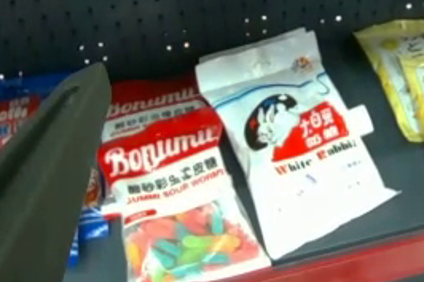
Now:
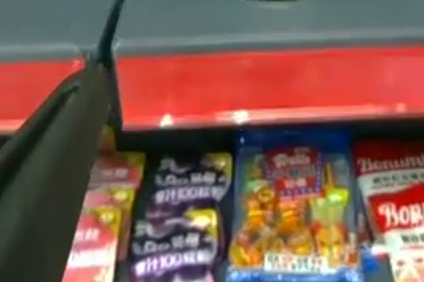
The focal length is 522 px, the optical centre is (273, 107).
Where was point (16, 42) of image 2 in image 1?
out of view
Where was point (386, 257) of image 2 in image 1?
[117, 217]
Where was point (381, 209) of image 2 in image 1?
[108, 156]
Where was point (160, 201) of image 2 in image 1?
out of view
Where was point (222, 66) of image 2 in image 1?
out of view
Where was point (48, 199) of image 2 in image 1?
on the gripper
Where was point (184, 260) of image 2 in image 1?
out of view
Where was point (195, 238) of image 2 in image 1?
out of view
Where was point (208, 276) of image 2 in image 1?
out of view
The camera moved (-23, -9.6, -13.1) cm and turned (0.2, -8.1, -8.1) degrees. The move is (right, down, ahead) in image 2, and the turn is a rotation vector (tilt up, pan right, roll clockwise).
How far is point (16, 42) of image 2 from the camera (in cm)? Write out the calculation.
In image 1: out of view, so can't triangulate
Depth by eye ≈ 30.5 cm
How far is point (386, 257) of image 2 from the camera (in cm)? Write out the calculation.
In image 1: (117, 217)
Lens distortion: small
With the camera's turn undone = (117, 217) rotated by (-0.2, 8.1, 8.1) degrees = (181, 198)
Disparity in x = 181 - 386 = -205 px
Pixels from centre = 181 - 273 = -92 px
Depth = (focal length * move right - pixels from centre * move ahead) / disparity = (522 * (-23) - (-92) * (-13.1)) / (-205) = (-12006 - 1205.2) / (-205) = -13211.2 / (-205) = 64.4 cm
